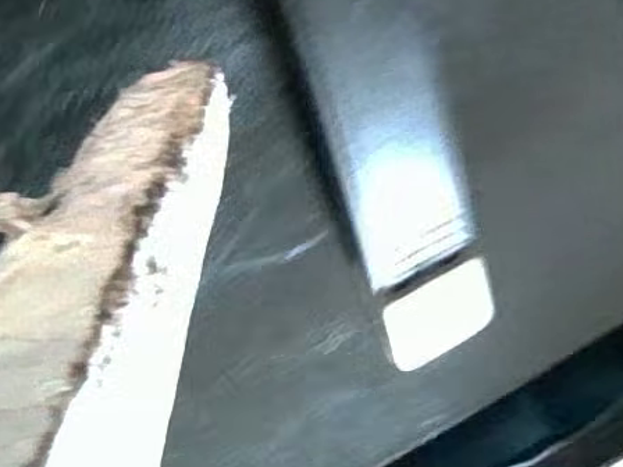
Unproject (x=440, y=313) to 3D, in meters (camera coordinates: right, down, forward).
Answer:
(0.034, 0.020, 0.231)

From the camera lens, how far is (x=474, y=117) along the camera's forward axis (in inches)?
8.02

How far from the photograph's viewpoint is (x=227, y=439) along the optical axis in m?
0.24

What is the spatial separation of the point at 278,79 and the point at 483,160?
5.4 centimetres

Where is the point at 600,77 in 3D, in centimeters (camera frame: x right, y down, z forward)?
(6.9, -3.7, 20.6)

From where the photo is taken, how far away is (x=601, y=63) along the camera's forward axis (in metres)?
0.20

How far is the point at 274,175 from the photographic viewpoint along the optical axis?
0.656ft

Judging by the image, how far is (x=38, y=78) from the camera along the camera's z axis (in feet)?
0.58

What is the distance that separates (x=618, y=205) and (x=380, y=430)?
0.286 feet

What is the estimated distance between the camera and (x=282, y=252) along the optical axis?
21.0 cm

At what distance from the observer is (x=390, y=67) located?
0.19 metres

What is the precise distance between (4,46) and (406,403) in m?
0.14

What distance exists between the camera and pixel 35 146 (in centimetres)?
18.2

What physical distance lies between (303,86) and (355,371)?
0.08m

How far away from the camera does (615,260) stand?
23.8cm

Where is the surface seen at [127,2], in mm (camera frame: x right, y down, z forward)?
(-34, -43, 173)

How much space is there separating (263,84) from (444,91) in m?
0.04

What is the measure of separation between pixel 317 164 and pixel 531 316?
7.9 centimetres
